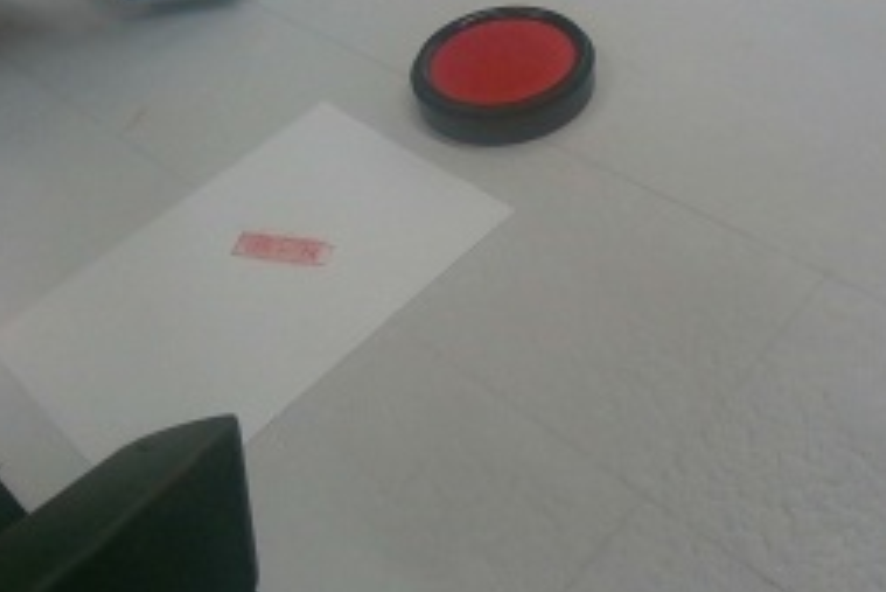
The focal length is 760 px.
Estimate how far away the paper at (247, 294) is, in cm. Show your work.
Physical span ≈ 14.4 cm
Opposite edges: (64, 427), (427, 164)
Span in pixels = √((427 − 64)² + (427 − 164)²) = 448 px
Depth = focal length × physical span / span in pixels = 760 × 14.4 / 448 = 24.4 cm
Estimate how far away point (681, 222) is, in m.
0.246
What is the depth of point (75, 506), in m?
0.071
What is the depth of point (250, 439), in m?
0.216
